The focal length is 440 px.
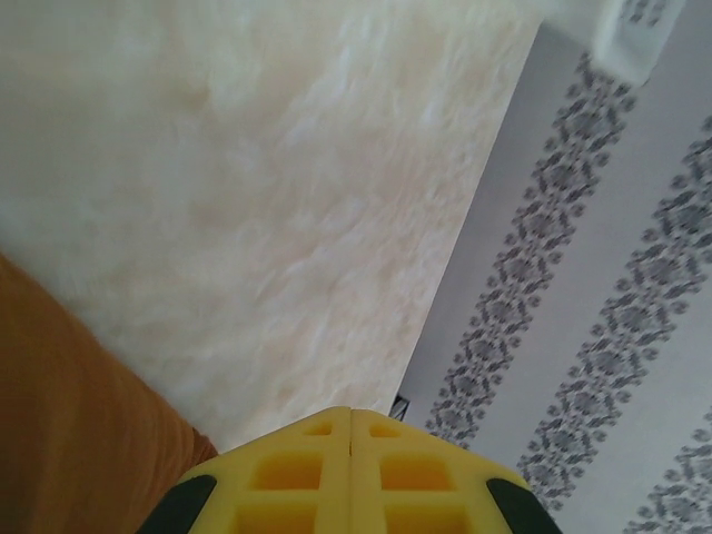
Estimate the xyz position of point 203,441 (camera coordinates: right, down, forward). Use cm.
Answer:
(-8.1, 9.4, 24.1)

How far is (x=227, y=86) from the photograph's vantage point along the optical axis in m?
0.163

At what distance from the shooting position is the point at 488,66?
36.2 centimetres

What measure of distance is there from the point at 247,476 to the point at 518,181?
1.734ft

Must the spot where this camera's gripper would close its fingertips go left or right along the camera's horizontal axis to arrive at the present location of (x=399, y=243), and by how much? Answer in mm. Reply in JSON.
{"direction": "right", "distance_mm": 42}

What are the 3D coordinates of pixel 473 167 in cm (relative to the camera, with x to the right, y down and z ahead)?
(12.7, -10.5, 44.3)

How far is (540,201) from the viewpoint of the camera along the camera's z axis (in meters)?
0.517

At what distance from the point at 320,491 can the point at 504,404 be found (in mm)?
576

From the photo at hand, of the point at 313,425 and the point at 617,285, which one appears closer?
the point at 313,425

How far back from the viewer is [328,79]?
20.8cm

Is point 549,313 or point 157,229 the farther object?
point 549,313

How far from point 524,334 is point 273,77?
0.477 meters

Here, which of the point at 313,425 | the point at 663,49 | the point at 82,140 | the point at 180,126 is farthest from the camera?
the point at 663,49

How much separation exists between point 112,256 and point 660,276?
20.53 inches

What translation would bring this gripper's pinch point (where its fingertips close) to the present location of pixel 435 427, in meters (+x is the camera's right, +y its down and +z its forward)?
(0.127, 0.196, 0.546)

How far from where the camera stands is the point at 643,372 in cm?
48.7

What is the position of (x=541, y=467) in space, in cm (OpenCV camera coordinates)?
(25.1, 25.7, 56.6)

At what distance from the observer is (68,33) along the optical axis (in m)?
0.115

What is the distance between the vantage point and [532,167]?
1.691 feet

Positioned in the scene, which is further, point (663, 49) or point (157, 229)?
point (663, 49)

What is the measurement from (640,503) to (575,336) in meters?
0.209

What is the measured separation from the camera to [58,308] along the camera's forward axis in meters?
0.141

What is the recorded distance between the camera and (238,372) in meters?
0.252

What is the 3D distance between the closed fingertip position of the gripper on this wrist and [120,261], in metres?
0.112

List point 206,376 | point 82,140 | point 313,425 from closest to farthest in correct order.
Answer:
1. point 313,425
2. point 82,140
3. point 206,376

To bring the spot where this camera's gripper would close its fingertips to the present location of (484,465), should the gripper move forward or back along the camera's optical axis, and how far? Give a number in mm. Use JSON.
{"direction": "back", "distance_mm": 26}

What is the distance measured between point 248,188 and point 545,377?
0.486m
